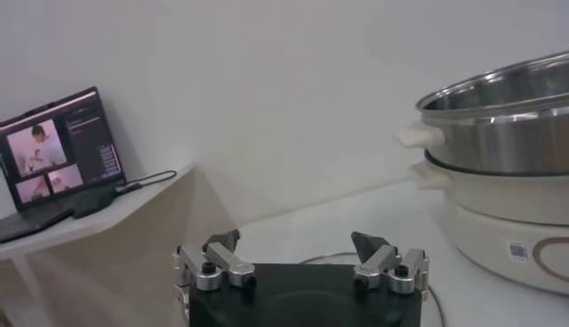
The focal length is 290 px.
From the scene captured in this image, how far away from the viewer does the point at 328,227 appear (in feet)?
2.091

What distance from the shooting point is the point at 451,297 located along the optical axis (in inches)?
14.45

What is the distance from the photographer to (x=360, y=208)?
26.60 inches

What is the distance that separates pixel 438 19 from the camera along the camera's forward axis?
645 mm

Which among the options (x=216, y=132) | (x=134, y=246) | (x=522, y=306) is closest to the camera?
(x=522, y=306)

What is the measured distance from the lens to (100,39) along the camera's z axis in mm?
721

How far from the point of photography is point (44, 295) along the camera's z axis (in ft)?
3.079

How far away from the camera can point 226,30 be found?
0.691 metres

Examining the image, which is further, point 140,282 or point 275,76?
point 140,282

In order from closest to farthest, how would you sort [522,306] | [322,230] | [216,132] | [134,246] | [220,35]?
1. [522,306]
2. [322,230]
3. [220,35]
4. [216,132]
5. [134,246]

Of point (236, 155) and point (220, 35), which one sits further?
point (236, 155)

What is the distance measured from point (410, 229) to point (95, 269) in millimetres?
917

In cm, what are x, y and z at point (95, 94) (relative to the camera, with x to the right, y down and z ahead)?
(-48.1, -17.7, 73.2)

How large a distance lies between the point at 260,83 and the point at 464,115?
49.8 centimetres

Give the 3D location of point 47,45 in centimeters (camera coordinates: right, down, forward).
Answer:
(-60.6, -30.2, 73.6)

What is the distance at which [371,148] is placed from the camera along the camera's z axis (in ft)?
2.404

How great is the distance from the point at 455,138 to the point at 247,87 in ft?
1.667

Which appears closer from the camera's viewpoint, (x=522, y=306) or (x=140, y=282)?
(x=522, y=306)

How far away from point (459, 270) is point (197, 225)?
65.0 cm

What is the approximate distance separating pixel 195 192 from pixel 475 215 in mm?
656

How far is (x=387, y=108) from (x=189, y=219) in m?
0.605

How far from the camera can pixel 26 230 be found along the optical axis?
1.742ft

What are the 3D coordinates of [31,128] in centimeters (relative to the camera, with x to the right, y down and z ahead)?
(-68.0, -9.7, 77.3)
